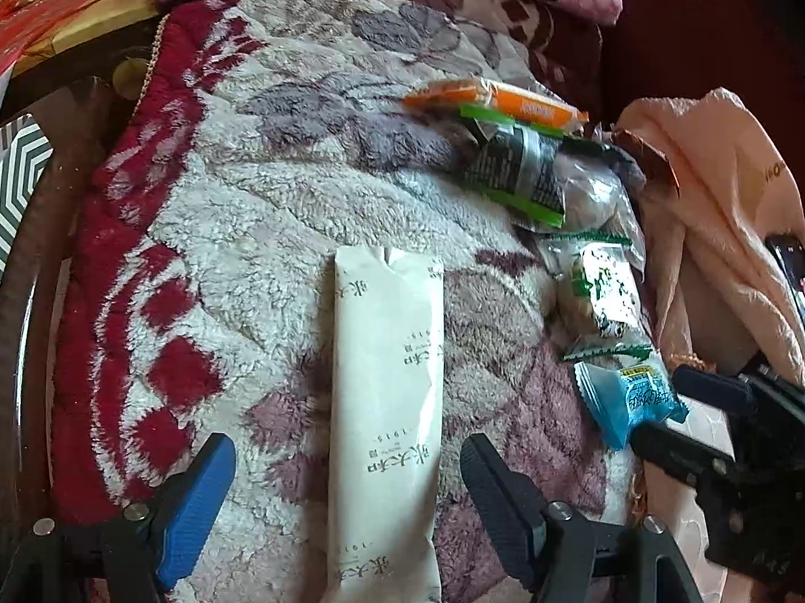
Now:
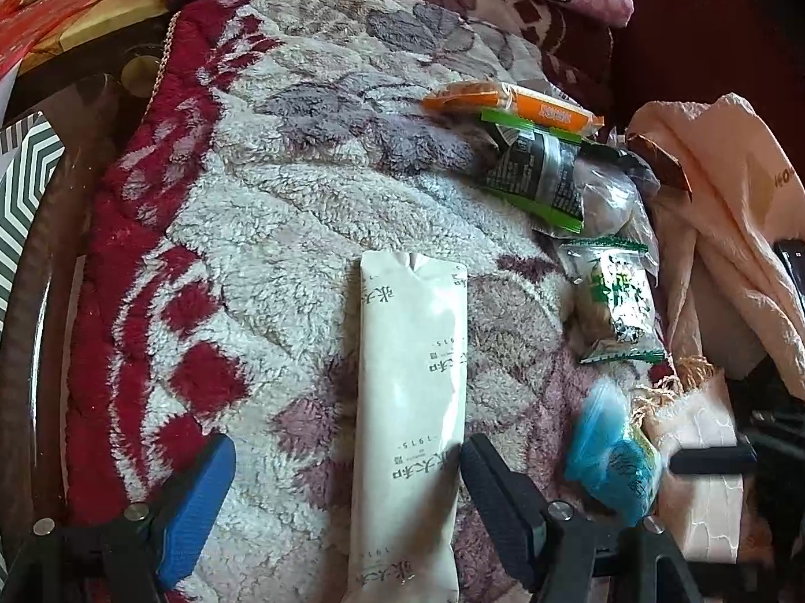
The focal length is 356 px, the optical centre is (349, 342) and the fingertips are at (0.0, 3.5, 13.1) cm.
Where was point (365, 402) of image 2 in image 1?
[339, 395]
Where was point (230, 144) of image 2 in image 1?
[210, 143]
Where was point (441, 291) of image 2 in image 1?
[417, 284]
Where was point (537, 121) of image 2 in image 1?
[519, 116]
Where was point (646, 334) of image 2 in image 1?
[631, 329]
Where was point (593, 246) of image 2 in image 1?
[575, 241]
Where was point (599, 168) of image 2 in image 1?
[582, 163]
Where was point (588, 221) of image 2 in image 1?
[569, 215]
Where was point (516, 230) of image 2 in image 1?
[495, 225]
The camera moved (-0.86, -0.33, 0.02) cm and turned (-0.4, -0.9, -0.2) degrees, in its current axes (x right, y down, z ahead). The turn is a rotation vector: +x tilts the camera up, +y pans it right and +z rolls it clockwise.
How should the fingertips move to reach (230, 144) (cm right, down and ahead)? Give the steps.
Same point in image 1: (210, 143)
Lens distortion: too large to triangulate
Depth by eye: about 15.6 cm
Right of the camera: about -6.2 cm
Down from the camera: about -10.3 cm
Offset = (right, down, depth) - fingertips = (-6.2, -10.3, 15.6) - (0.0, 3.5, 13.1) = (-6.2, -13.8, 2.5) cm
If I closed now, would that point be between the fingertips? no
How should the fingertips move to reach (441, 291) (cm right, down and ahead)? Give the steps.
Same point in image 1: (417, 284)
Lens distortion: too large to triangulate
Depth by eye: about 13.9 cm
Right of the camera: about 3.7 cm
Down from the camera: about -2.1 cm
Offset = (right, down, depth) - fingertips = (3.7, -2.1, 13.9) - (0.0, 3.5, 13.1) = (3.7, -5.6, 0.8) cm
If I closed now, would that point be between the fingertips? no
